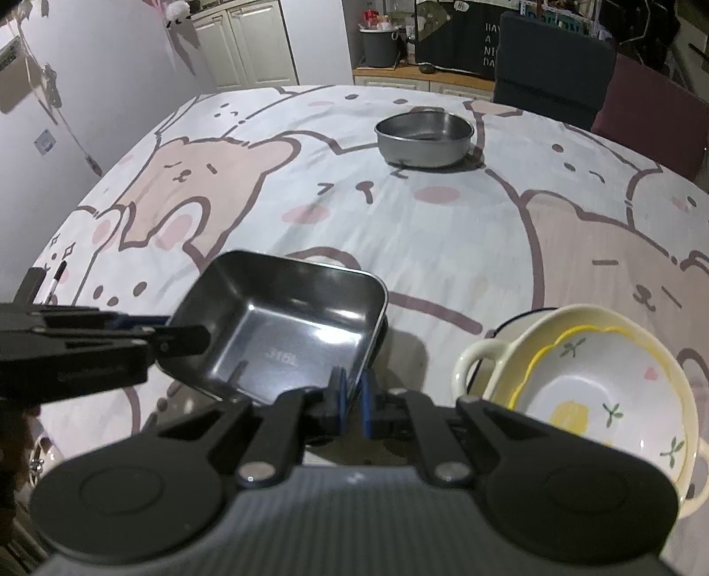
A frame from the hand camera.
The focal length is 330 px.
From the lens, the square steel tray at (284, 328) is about 23 centimeters away.
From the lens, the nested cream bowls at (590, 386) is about 19 centimeters away.
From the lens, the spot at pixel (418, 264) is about 29 centimeters away.
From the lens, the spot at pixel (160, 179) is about 44 centimeters away.
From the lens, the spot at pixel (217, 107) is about 57 centimeters away.
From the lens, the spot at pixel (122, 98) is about 67 centimeters away.
